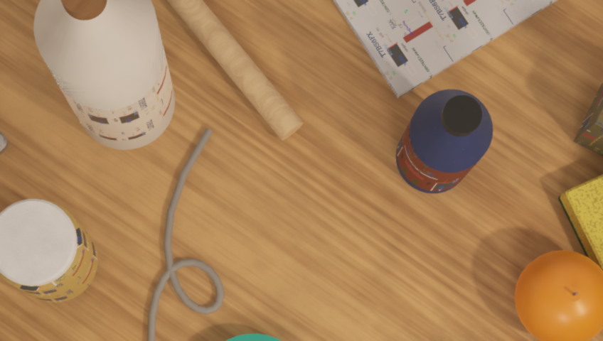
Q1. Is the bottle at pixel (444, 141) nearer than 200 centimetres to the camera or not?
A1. Yes

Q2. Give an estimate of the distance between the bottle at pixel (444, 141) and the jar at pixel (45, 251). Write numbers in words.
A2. Thirty-two centimetres

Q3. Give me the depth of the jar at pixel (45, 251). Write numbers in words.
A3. One hundred two centimetres

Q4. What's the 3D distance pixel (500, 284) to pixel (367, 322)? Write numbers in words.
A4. Twelve centimetres

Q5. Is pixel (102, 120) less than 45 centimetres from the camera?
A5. No

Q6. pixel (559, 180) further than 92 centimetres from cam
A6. Yes

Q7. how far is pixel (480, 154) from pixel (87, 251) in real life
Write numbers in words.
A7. Thirty-three centimetres

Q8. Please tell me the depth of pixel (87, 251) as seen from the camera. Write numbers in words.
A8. One hundred eight centimetres

